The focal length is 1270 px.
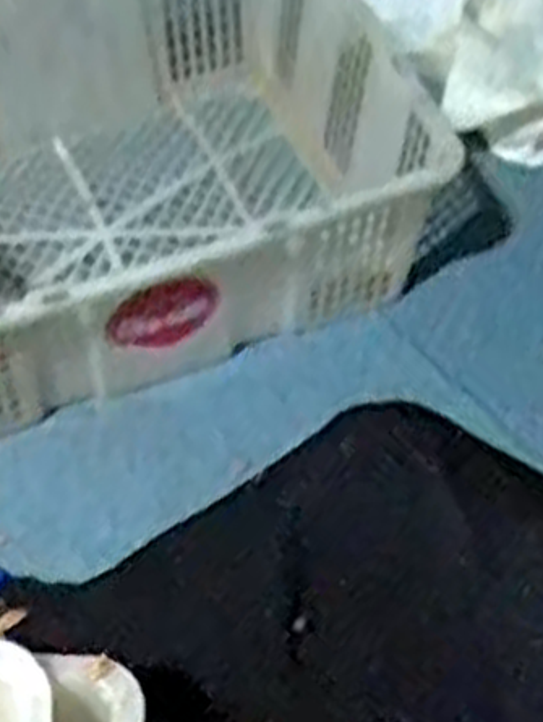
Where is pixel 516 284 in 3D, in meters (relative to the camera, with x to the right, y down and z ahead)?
(0.207, -0.064, 1.102)

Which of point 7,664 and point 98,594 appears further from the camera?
point 98,594

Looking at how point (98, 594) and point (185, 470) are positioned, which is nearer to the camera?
point (98, 594)

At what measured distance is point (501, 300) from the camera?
1091mm

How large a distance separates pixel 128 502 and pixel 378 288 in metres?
0.268

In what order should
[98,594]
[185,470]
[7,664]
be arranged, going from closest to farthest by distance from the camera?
[7,664] → [98,594] → [185,470]

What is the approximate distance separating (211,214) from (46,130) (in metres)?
0.173

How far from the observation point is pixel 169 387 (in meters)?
0.991

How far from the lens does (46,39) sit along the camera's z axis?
42.90 inches

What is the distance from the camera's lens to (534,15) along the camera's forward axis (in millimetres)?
1159

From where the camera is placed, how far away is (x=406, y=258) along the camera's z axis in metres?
1.040

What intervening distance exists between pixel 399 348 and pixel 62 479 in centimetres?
29.4

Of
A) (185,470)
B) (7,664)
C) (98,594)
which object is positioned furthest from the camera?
(185,470)

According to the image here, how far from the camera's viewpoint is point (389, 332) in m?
1.044

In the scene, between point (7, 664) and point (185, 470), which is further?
point (185, 470)

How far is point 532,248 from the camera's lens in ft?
3.671

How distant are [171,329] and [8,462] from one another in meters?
0.158

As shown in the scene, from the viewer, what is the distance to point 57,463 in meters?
0.956

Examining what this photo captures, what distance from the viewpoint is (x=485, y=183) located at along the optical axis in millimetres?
1149

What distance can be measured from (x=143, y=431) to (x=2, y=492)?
0.116m

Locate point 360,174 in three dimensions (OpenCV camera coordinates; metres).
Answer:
(0.072, -0.151, 1.070)

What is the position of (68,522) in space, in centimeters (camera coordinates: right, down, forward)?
(-15.0, 11.9, 92.8)

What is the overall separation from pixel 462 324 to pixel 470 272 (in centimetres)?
6.1
